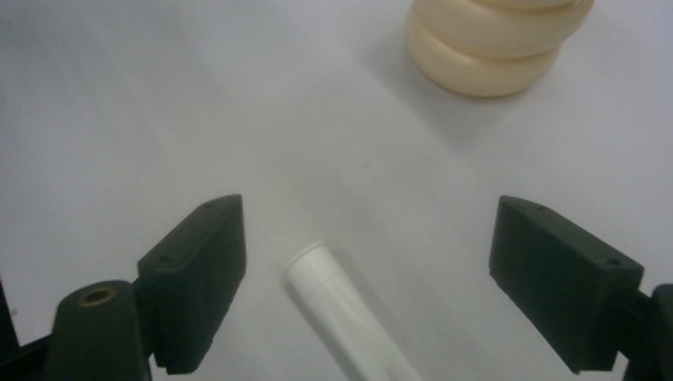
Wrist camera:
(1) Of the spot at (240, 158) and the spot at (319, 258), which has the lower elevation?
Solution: spot at (240, 158)
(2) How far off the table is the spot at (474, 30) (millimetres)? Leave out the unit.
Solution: 55
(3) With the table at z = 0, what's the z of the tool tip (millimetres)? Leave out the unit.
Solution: 82
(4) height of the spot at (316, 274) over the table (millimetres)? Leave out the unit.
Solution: 25
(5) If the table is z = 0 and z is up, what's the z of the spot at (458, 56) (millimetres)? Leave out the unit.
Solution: 33
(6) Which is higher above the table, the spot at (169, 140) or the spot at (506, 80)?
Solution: spot at (506, 80)
